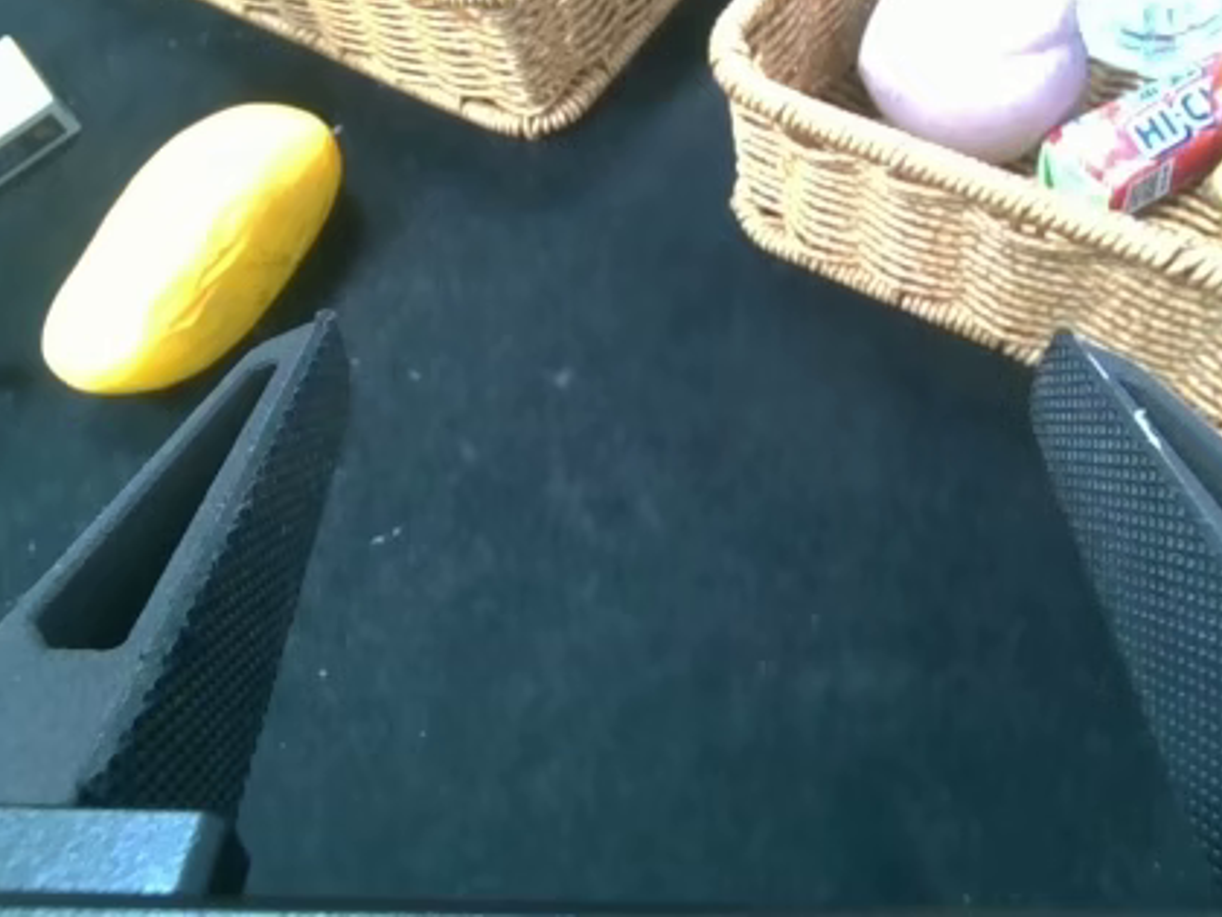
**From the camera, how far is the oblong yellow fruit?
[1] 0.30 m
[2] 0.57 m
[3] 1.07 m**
[1]

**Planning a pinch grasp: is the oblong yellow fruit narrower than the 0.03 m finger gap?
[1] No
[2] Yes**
[1]

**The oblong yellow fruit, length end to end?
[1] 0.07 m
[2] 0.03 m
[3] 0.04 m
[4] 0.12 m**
[4]

